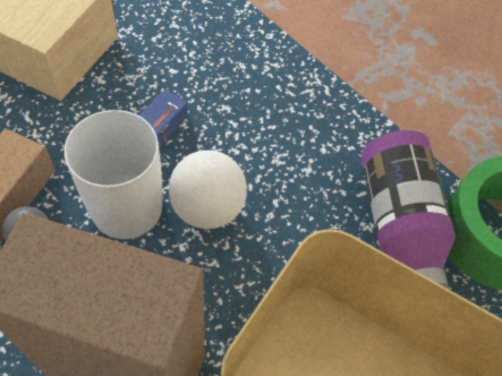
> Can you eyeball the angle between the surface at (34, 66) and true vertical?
0 degrees
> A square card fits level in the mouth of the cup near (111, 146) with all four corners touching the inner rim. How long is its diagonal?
0.07 m
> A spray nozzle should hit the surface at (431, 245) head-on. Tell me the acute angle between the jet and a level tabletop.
58 degrees
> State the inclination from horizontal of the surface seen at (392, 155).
29 degrees
